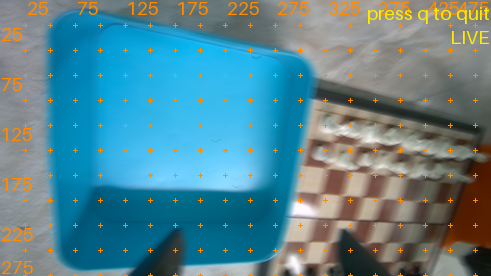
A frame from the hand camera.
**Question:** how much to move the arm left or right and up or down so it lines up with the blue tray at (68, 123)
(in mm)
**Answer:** 141 to the left; 19 up

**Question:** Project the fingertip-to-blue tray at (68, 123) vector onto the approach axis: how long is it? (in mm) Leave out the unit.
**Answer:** 75

